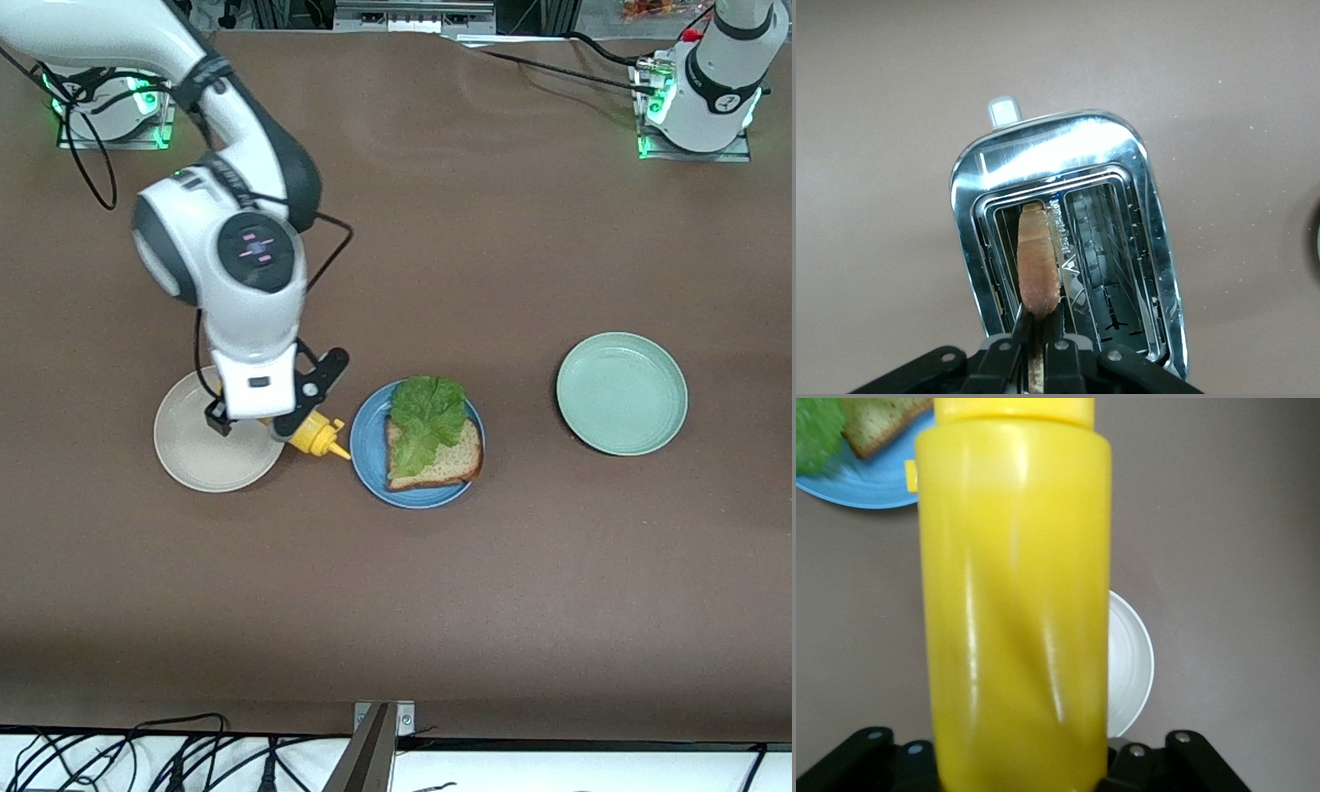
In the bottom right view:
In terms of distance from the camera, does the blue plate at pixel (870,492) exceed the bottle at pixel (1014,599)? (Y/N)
Y
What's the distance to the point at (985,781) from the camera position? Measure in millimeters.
It's about 82 millimeters away.
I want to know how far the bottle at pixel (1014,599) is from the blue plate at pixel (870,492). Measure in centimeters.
Approximately 26.0 centimeters.
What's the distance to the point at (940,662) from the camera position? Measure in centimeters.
The point at (940,662) sits about 8.0 centimeters away.
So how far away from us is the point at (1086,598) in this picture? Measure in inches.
Maybe 3.2 inches.
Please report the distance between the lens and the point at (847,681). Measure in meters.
Approximately 0.333 meters.
